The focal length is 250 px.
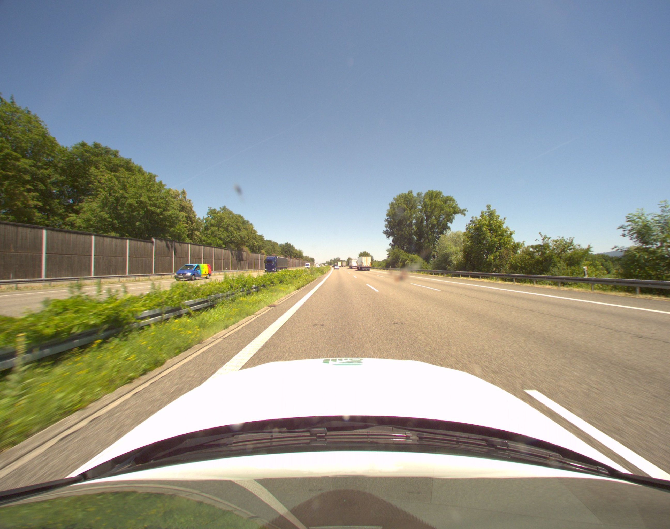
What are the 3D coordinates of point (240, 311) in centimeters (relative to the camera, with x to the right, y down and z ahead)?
(-308, 147, 778)

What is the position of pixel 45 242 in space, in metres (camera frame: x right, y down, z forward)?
(-24.42, -1.71, 20.83)

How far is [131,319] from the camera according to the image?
4.67m

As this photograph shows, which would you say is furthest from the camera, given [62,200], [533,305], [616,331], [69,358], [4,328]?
[62,200]

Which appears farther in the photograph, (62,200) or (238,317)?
(62,200)

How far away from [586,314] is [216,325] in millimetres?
10352

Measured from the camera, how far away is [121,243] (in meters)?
28.1

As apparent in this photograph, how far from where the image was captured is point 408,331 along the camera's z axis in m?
5.75

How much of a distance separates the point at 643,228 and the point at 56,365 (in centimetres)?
2237

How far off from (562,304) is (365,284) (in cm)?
1295

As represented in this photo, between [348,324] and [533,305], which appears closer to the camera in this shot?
[348,324]

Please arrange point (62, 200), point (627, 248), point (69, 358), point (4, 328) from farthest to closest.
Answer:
point (62, 200), point (627, 248), point (69, 358), point (4, 328)

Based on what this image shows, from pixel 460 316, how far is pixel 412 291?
7.18 metres

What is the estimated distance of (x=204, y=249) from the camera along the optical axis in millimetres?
45639

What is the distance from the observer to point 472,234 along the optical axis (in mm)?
28525

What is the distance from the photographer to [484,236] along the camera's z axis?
27333 mm

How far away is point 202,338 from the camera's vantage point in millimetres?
5175

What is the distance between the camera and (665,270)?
12.6 m

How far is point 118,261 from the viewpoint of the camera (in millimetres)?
27731

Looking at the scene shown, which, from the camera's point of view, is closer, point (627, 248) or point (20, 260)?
point (627, 248)

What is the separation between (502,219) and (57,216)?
192 ft

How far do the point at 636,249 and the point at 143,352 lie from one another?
21.2m

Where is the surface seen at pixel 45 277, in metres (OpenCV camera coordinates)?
(-24.45, 1.18, 20.83)
